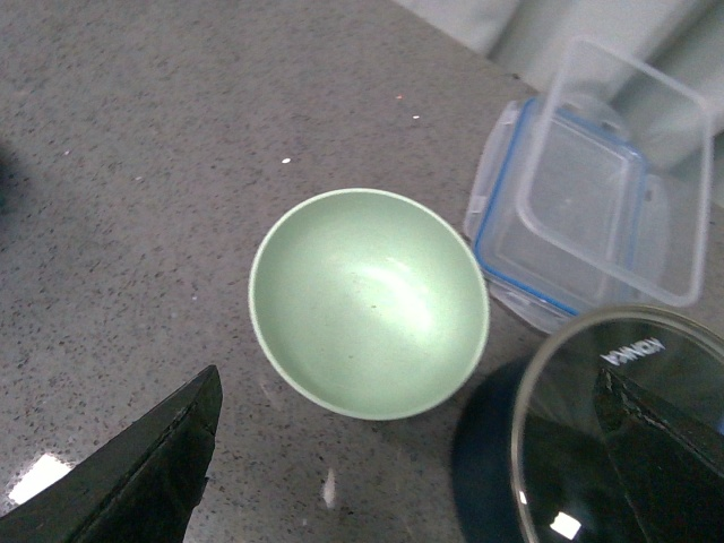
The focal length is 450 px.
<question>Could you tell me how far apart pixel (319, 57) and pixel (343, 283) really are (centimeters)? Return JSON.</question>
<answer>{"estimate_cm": 22.6}</answer>
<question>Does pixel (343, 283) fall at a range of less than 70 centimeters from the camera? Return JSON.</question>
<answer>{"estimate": true}</answer>
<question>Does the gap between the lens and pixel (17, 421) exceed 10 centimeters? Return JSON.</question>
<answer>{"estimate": true}</answer>
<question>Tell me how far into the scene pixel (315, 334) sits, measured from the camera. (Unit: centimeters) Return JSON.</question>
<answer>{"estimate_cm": 28.8}</answer>
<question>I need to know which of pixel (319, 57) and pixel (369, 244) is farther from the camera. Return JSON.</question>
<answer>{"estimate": "pixel (319, 57)"}</answer>
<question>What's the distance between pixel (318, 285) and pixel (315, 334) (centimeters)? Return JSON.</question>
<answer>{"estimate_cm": 3.2}</answer>
